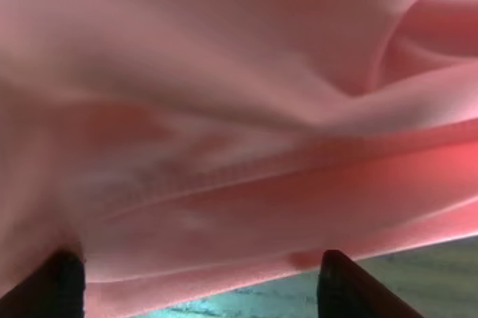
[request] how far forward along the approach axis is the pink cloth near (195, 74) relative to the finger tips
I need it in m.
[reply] 0.016
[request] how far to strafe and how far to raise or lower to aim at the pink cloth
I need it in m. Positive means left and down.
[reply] -0.002, -0.040
